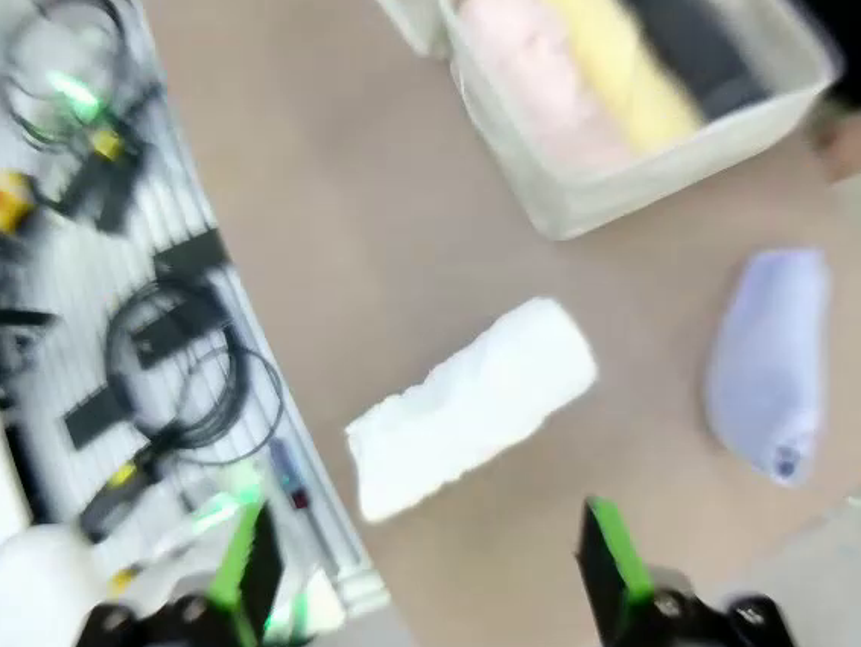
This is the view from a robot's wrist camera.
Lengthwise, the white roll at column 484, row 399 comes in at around 20.8 centimeters.
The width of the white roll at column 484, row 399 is 8.6 centimeters.
